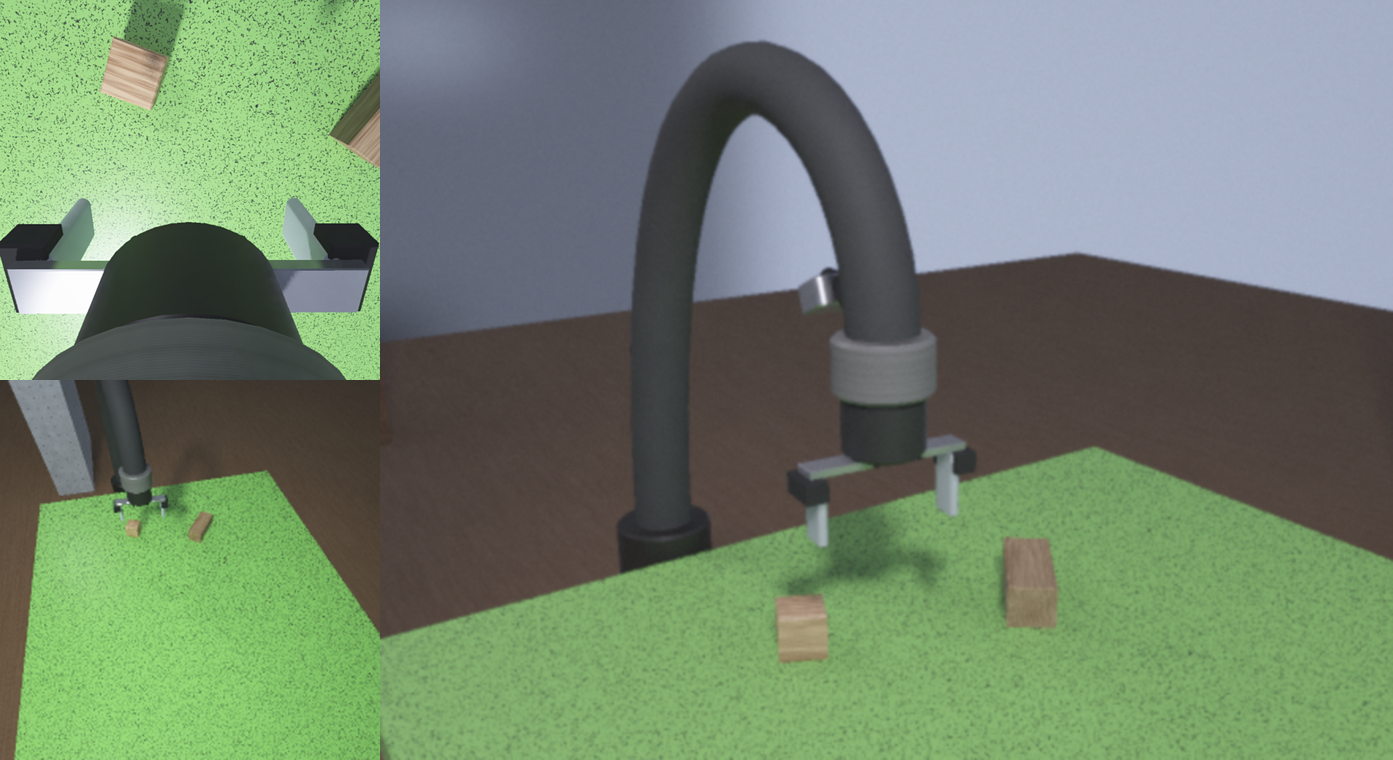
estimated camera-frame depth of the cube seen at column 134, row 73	21.3 cm
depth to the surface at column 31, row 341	36.3 cm
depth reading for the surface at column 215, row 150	27.4 cm
